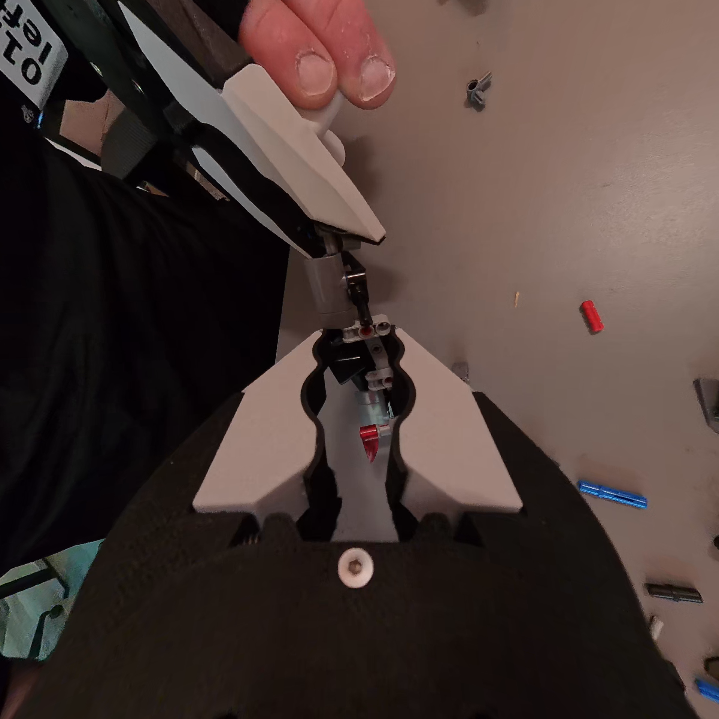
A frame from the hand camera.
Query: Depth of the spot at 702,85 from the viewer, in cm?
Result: Looks like 13.8 centimeters.
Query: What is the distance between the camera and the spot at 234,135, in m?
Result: 0.105 meters or so.
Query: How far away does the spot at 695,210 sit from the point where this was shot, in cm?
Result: The spot at 695,210 sits about 13.5 centimeters away.
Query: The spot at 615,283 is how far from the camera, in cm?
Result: Close to 14.7 centimeters.
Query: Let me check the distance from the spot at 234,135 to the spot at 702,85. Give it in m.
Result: Around 0.208 meters.
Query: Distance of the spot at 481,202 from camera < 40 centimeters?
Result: Yes.
